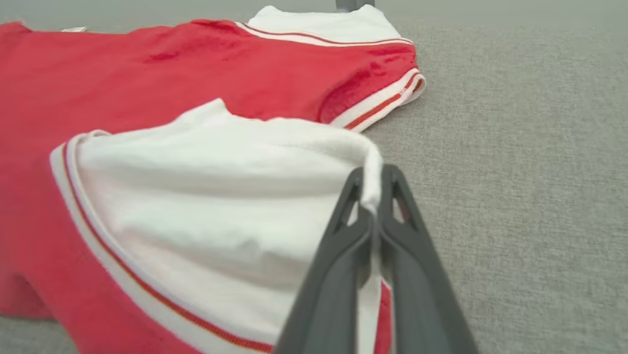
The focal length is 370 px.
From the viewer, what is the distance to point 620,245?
0.487ft

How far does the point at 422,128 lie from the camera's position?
21.6cm

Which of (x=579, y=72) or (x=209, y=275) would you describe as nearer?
(x=209, y=275)

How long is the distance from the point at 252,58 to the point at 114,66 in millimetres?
122

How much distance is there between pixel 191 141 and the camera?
0.140m

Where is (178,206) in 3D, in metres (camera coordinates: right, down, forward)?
(-0.048, 0.010, 0.139)

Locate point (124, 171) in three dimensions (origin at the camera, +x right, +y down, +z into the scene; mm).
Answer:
(-69, -2, 145)

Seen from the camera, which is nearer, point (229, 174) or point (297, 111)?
point (229, 174)

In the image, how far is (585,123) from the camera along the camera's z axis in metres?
0.200

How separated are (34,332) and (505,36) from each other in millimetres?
351

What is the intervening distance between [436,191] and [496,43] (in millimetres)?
172

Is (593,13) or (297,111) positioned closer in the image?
(297,111)

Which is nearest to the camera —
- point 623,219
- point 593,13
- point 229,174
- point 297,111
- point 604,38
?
point 229,174

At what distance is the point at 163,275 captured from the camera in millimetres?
136

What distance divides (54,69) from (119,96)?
10.2cm

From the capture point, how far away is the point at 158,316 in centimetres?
13.7

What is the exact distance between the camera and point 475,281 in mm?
152

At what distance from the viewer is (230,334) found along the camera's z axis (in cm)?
13.1

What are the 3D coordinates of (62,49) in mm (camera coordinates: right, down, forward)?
(-239, -123, 370)

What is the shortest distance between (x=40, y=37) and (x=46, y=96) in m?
0.145

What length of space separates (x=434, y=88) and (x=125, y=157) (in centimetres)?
18.7

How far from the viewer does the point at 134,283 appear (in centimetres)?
13.7

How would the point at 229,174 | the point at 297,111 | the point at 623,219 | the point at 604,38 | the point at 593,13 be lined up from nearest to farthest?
the point at 229,174, the point at 623,219, the point at 297,111, the point at 604,38, the point at 593,13
